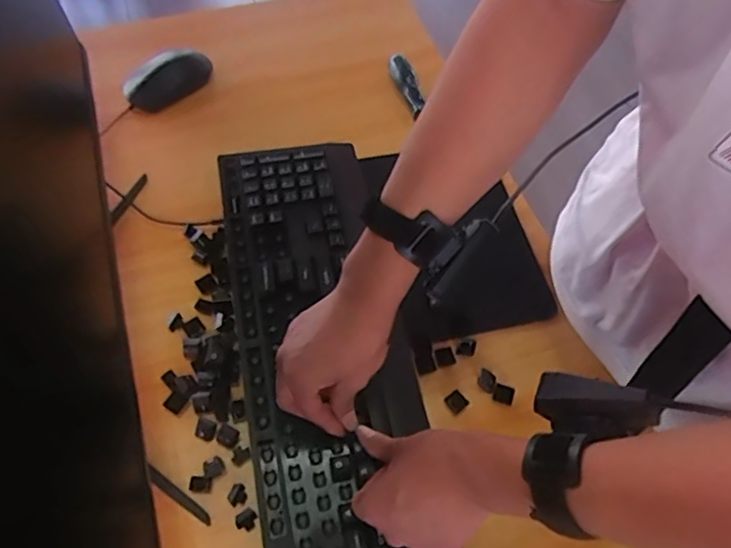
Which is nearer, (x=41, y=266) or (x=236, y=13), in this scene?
(x=41, y=266)

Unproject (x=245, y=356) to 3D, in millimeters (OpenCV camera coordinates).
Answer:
(-108, 75, 548)

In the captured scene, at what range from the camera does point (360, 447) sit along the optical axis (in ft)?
1.649

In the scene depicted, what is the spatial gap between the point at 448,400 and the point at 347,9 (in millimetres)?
556

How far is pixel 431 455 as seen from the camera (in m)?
0.419

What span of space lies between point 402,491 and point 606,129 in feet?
1.295

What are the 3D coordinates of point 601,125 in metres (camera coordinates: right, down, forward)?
(0.229, -0.145, 0.581)

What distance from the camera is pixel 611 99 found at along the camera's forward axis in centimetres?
57.6

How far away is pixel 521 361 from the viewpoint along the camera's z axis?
1.874 feet

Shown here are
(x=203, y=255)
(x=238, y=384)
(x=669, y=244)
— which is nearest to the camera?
(x=669, y=244)

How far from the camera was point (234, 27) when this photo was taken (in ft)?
2.532

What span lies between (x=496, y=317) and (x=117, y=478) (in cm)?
37.0

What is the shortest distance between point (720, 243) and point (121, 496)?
18.44 inches

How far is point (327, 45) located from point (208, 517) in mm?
580

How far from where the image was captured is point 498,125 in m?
0.396

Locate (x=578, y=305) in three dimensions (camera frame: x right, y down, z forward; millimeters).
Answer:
(180, 26, 506)

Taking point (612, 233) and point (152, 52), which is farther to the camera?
point (152, 52)

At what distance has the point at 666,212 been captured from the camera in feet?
1.043

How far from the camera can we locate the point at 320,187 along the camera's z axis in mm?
636

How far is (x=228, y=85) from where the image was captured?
72.8 cm

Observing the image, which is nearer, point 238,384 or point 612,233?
point 612,233

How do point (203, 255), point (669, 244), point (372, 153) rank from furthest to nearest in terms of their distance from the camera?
point (372, 153) → point (203, 255) → point (669, 244)

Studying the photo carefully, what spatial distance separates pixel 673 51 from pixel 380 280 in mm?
231
